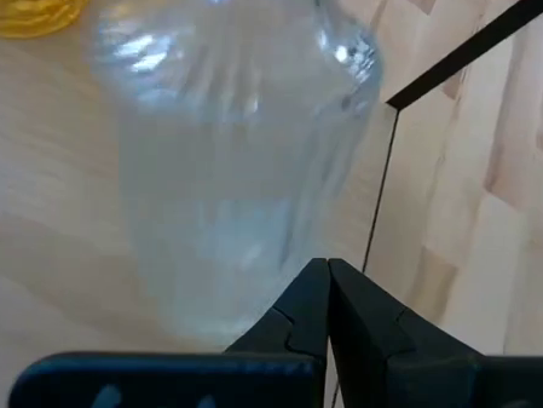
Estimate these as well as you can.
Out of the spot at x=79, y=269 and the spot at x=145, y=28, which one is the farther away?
The spot at x=145, y=28
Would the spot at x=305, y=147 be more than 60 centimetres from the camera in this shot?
Nope
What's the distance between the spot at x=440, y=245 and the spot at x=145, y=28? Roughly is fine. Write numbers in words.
Twenty-two centimetres
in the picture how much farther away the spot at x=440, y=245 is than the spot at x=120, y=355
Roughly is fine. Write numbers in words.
Twenty-two centimetres
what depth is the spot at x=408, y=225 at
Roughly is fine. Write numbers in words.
Twenty-five centimetres
